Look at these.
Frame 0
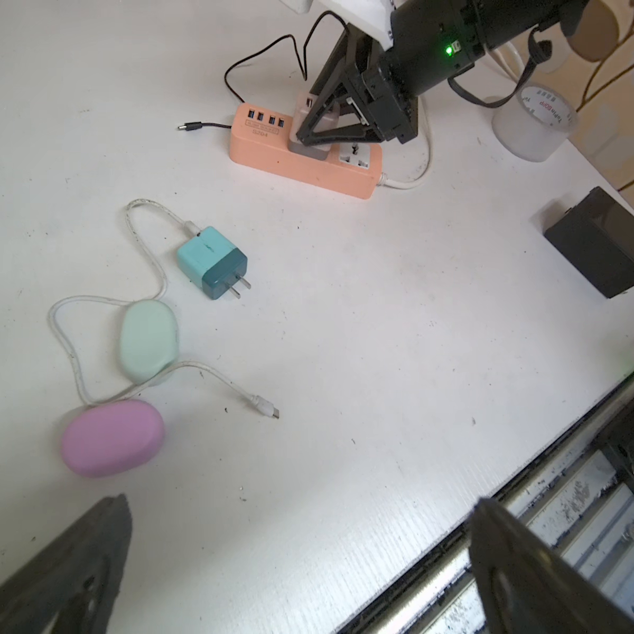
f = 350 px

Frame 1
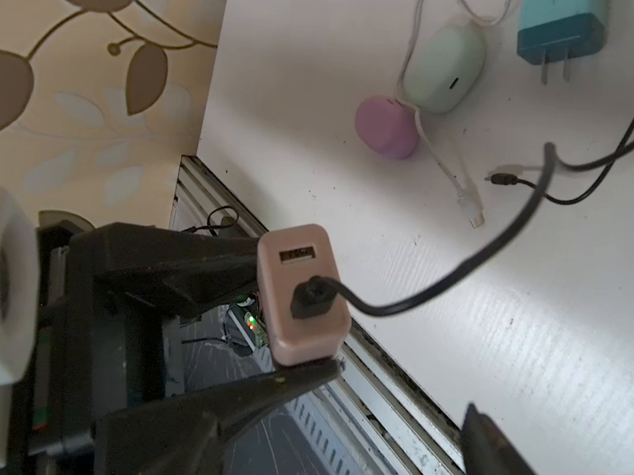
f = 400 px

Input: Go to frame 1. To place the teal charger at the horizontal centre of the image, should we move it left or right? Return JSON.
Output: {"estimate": "left"}
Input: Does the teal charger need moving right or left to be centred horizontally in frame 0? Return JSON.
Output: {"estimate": "right"}
